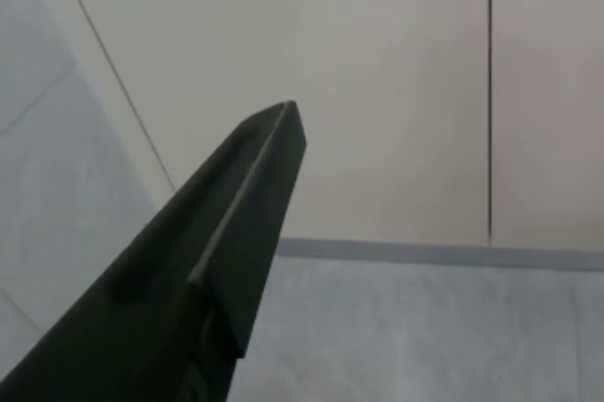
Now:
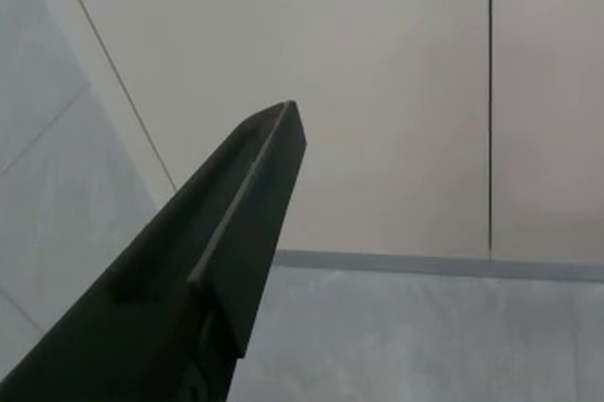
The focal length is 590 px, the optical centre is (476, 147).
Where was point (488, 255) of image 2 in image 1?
[488, 243]
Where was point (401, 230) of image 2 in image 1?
[398, 216]
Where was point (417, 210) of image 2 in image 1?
[415, 195]
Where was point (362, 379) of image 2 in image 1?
[359, 369]
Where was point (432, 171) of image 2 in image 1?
[430, 154]
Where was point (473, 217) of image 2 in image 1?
[473, 202]
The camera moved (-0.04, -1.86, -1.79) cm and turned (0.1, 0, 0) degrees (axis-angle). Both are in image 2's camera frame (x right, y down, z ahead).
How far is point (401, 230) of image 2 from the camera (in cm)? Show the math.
Same point in image 1: (398, 216)
Lens distortion: small
Corrected for the turn = (398, 216) rotated by (-0.1, 0, 0) degrees = (398, 217)
Parallax in y = 217 - 230 = -13 px
Pixels from centre = 217 - 147 = 70 px
Depth = (focal length * move down - pixels from centre * move ahead) / parallax = (590 * (-1.86) - 70 * (-1.79)) / (-13) = (-1097.4 - (-125.3)) / (-13) = -972.1 / (-13) = 74.8 cm
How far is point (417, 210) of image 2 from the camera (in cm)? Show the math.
Same point in image 1: (415, 195)
Lens distortion: small
Corrected for the turn = (415, 195) rotated by (-0.1, 0, 0) degrees = (415, 196)
Parallax in y = 196 - 210 = -14 px
Pixels from centre = 196 - 147 = 49 px
Depth = (focal length * move down - pixels from centre * move ahead) / parallax = (590 * (-1.86) - 49 * (-1.79)) / (-14) = (-1097.4 - (-87.71)) / (-14) = -1009.69 / (-14) = 72.1 cm
